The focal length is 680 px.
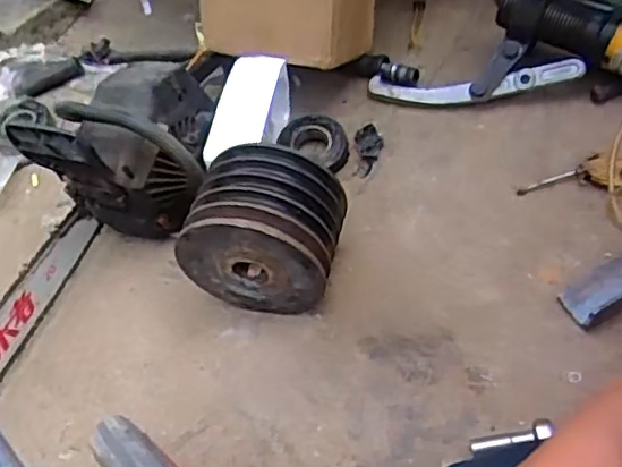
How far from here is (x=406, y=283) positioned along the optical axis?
933 millimetres

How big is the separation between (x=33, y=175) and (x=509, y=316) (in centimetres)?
84.3

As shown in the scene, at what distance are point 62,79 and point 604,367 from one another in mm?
1051

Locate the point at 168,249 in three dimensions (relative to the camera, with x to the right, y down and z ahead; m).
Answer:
(-0.223, 0.026, 1.081)

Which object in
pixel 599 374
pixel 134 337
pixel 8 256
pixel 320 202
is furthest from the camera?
pixel 8 256

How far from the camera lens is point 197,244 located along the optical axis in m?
0.882

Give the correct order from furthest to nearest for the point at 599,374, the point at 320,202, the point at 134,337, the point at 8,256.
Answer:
the point at 8,256 > the point at 134,337 > the point at 320,202 > the point at 599,374

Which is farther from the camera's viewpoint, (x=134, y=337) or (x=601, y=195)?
(x=134, y=337)

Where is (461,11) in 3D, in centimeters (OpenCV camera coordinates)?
(23.0, -33.8, 103.3)

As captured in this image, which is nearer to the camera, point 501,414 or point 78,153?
point 501,414

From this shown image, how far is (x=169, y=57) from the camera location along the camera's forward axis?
4.255 feet

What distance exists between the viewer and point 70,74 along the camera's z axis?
1286mm

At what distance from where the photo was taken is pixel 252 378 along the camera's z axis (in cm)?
92.5

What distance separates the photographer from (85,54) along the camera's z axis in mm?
1291

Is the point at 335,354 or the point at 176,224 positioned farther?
the point at 176,224

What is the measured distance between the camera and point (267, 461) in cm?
84.6

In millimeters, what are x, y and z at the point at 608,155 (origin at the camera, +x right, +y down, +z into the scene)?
(382, -100, 860)

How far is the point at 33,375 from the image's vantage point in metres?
1.002

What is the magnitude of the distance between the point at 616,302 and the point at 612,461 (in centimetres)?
46.0

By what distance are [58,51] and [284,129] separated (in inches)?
19.99

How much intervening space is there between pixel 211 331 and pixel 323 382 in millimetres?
190

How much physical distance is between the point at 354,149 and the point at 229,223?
11.87 inches

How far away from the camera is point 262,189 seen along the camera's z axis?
0.858m
